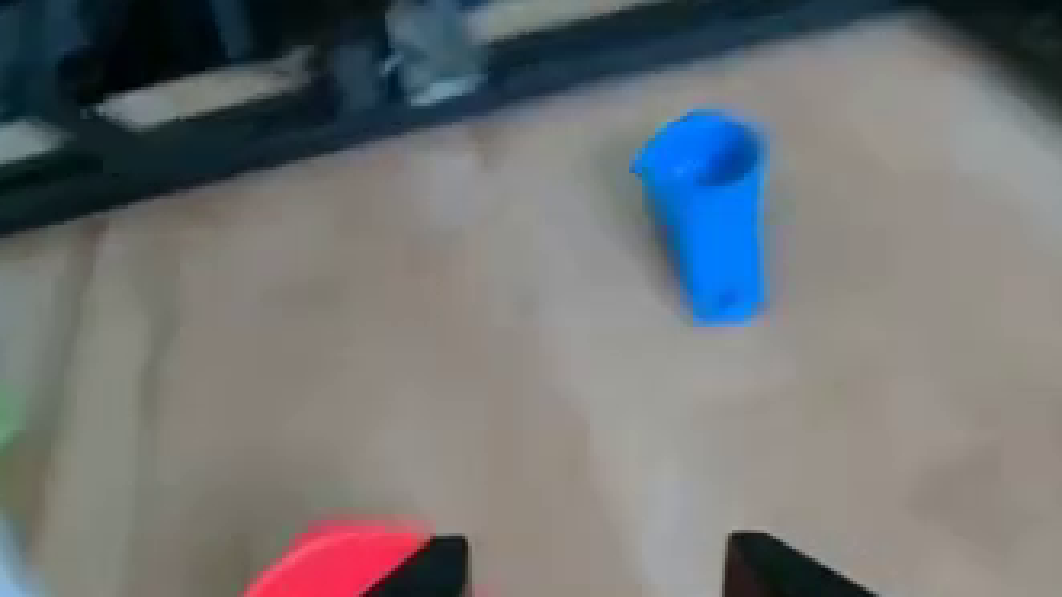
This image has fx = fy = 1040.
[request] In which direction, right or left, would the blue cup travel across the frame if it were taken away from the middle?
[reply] right
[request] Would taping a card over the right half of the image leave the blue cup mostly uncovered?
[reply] no
